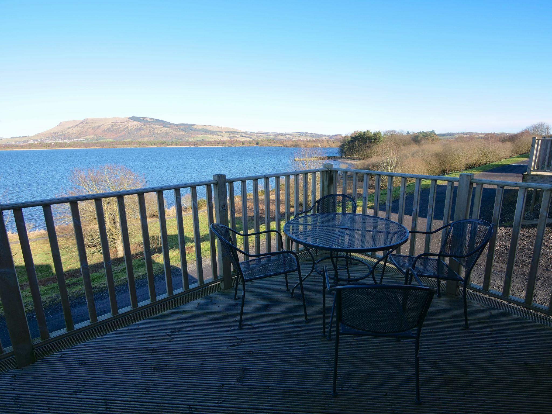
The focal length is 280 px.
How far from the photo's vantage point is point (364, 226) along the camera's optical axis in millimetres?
2471

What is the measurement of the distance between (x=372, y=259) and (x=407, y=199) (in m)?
12.2

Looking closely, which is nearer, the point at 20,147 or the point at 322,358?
the point at 322,358

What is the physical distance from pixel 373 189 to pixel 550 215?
38.6 ft

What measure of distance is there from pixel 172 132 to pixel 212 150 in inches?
793

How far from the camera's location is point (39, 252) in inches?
480

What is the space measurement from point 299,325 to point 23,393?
175 cm

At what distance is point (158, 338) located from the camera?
208 centimetres

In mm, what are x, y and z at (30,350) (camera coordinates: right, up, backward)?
(-1619, -946, -1836)

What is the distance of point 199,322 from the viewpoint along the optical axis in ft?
7.45

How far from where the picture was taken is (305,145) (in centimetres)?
2408

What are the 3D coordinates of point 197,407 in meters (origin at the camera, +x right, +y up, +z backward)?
(-0.41, -1.06, -1.47)

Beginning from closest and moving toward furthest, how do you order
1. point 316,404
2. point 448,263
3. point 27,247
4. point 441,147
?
point 316,404, point 27,247, point 448,263, point 441,147

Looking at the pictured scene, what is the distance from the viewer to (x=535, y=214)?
340 inches

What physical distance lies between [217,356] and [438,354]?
4.84 feet

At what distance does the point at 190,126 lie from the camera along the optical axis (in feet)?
210

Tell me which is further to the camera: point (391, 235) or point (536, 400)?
point (391, 235)

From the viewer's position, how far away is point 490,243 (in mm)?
2432

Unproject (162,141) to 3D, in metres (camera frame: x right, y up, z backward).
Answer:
(-21.52, 12.54, -53.03)

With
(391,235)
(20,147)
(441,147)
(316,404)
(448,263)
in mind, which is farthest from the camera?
(20,147)

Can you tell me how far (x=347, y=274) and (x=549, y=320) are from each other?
1.64m

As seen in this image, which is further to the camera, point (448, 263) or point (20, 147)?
point (20, 147)

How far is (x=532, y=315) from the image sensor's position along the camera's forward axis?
7.50ft
